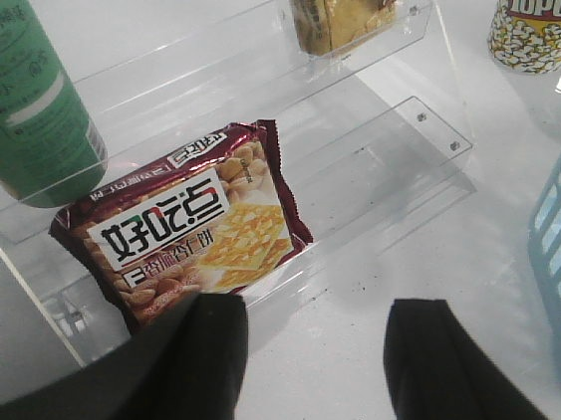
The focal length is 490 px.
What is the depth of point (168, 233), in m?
0.30
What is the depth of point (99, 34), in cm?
56.4
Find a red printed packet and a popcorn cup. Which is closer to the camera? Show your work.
Red printed packet: pixel (204, 219), depth ~ 31.2 cm
Popcorn cup: pixel (534, 34), depth ~ 48.4 cm
Comparison: 31.2 < 48.4
Closer to the camera: red printed packet
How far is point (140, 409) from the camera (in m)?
0.08
